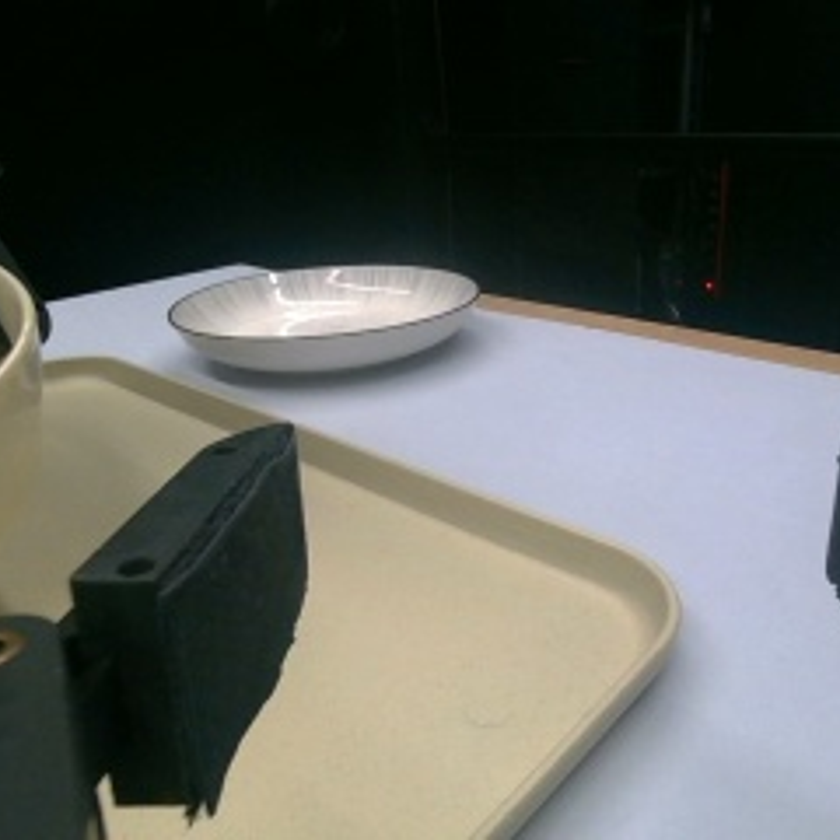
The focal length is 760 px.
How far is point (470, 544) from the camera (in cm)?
24.5
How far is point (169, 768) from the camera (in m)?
0.07
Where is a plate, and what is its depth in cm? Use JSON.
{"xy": [323, 316], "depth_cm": 50.7}
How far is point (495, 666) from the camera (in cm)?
19.1
